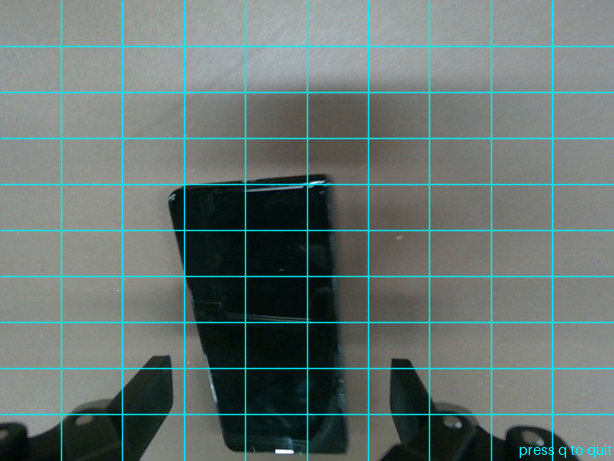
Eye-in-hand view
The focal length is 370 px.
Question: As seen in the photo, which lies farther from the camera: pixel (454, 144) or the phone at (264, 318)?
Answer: The phone at (264, 318).

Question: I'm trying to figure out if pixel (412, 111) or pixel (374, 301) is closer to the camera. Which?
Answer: Pixel (412, 111).

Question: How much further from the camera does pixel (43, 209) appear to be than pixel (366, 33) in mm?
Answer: Roughly 36 millimeters.

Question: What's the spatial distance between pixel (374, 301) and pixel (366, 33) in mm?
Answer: Roughly 119 millimeters.

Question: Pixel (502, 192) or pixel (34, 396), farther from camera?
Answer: Pixel (34, 396).

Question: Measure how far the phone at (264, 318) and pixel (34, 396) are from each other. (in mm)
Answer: Roughly 162 millimeters.

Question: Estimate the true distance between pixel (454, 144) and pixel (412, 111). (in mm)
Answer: Roughly 23 millimeters.

